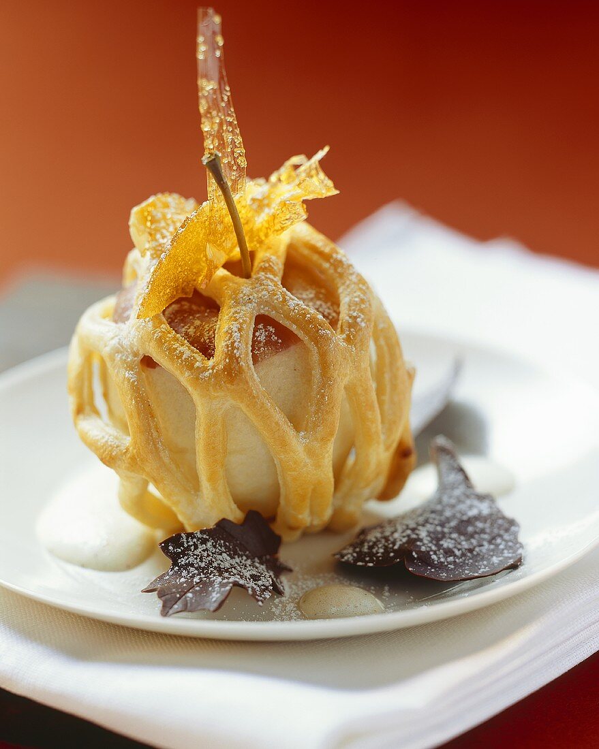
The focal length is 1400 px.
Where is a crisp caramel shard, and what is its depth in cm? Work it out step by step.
Pixel: (219, 235)
Edges: (137, 313), (326, 151)
Apparent size = √((326 - 137)² + (313 - 151)²) = 249 px
Actual size ≈ 6.3 cm
Distance from the camera = focal length × actual size / apparent size = 1400 × 6.3 / 249 = 35.4 cm
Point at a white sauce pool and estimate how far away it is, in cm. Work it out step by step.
Pixel: (94, 524)
Edges: (53, 496), (143, 560)
Apparent size = √((143 - 53)² + (560 - 496)²) = 110 px
Actual size ≈ 3.0 cm
Distance from the camera = focal length × actual size / apparent size = 1400 × 3.0 / 110 = 38.2 cm
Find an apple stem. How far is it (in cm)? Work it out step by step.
Pixel: (232, 208)
Edges: (212, 152), (251, 274)
Apparent size = √((251 - 212)² + (274 - 152)²) = 128 px
Actual size ≈ 3.1 cm
Distance from the camera = focal length × actual size / apparent size = 1400 × 3.1 / 128 = 33.9 cm
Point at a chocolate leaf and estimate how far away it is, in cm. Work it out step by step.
Pixel: (443, 531)
Edges: (334, 555), (514, 521)
Apparent size = √((514 - 334)² + (555 - 521)²) = 183 px
Actual size ≈ 4.7 cm
Distance from the camera = focal length × actual size / apparent size = 1400 × 4.7 / 183 = 36.0 cm
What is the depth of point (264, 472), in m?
0.36
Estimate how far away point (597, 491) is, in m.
0.37
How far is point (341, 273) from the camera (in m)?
0.36
